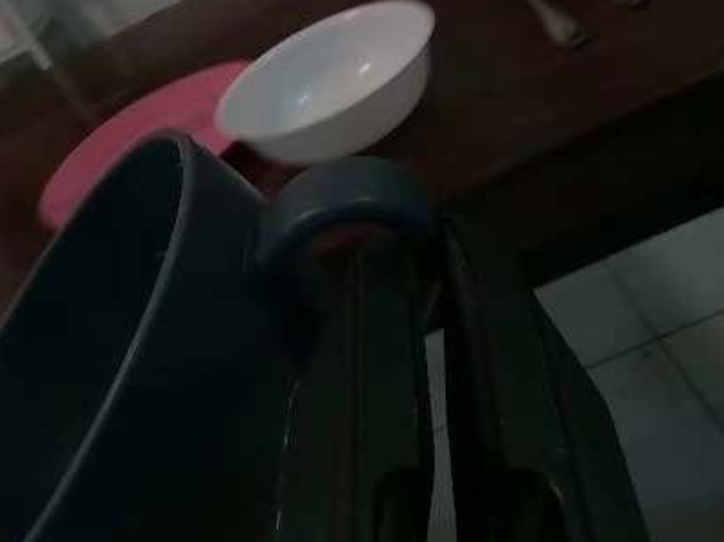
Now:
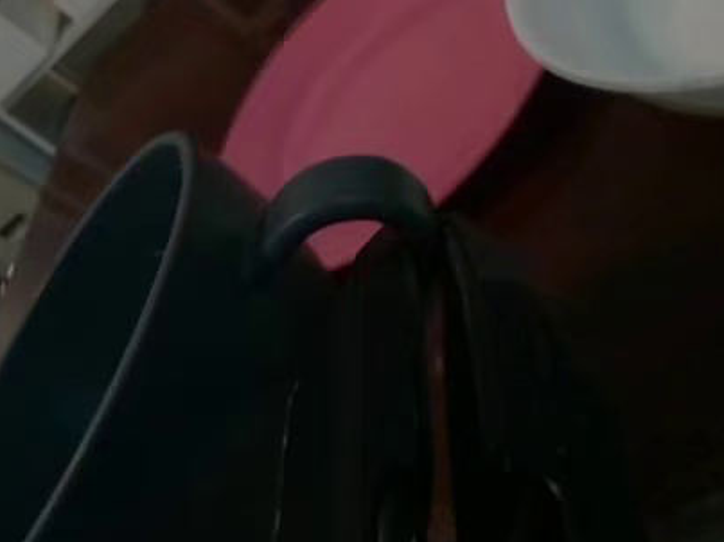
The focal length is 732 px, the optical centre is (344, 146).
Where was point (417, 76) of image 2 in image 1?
hidden
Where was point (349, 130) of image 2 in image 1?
hidden
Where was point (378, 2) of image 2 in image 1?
[176, 115]
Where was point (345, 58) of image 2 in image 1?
hidden
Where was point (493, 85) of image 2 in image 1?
hidden
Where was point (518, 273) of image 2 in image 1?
on the gripper
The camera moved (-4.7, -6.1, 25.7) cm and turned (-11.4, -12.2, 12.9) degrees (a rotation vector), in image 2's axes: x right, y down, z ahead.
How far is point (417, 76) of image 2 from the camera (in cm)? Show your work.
Same point in image 1: hidden, so can't triangulate
Estimated depth: about 33.2 cm
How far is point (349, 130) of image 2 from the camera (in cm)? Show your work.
Same point in image 1: hidden, so can't triangulate
Estimated depth: about 35.0 cm
